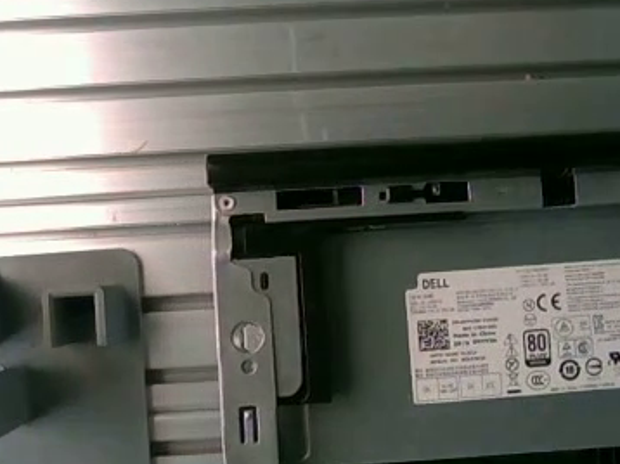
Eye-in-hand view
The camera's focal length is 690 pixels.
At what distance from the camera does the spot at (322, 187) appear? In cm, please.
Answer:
about 21.4 cm
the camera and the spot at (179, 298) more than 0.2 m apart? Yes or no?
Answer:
yes
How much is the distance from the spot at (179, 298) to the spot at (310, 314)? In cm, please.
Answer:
about 17.7 cm
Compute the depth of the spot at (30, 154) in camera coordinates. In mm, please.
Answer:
about 373 mm
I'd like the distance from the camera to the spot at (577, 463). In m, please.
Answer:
about 0.361 m
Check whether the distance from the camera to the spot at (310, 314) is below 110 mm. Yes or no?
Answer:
no
